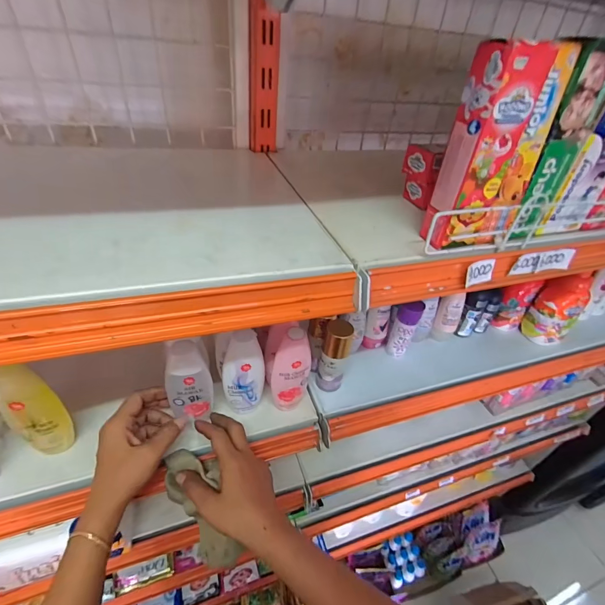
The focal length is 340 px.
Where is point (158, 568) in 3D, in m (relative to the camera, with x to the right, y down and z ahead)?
(-0.270, 0.499, 0.631)

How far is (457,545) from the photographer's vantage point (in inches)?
52.70

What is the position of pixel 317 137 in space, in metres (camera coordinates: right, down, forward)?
(0.034, -0.366, 0.745)

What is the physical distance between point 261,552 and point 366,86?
78.4 centimetres

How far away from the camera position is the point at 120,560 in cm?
61.5

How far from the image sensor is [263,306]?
0.888ft

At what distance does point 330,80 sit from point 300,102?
0.07m

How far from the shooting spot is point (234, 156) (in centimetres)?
56.4

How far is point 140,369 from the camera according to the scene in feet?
1.69

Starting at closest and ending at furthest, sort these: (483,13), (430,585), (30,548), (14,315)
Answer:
(14,315) < (30,548) < (483,13) < (430,585)

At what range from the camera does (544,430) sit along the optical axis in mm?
982

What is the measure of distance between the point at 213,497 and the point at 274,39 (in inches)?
22.23

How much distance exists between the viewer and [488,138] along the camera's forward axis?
10.43 inches

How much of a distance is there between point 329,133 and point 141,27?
38.5 cm

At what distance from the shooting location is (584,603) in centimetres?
152.7

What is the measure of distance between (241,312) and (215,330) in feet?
0.08

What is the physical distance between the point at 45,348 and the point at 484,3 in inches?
30.25

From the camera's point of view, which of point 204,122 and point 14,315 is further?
point 204,122

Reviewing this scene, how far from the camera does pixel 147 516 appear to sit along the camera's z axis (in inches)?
20.19

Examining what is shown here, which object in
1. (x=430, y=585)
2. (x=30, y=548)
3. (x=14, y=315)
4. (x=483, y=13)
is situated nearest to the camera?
(x=14, y=315)

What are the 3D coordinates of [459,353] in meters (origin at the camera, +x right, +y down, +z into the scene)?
(0.290, 0.094, 0.620)

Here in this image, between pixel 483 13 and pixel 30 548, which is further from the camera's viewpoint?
pixel 483 13

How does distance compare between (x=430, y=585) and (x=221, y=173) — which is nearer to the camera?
(x=221, y=173)
